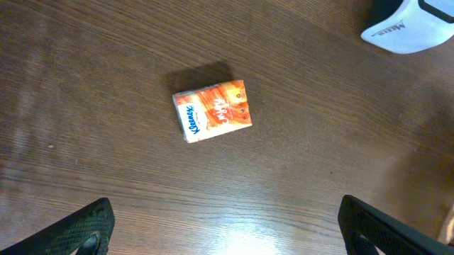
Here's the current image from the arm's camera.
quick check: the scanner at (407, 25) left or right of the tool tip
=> Right.
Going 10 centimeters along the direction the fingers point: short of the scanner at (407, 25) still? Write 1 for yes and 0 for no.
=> 1
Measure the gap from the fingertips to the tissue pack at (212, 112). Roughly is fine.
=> 15 centimeters.
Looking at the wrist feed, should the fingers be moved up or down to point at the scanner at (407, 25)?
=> Up.
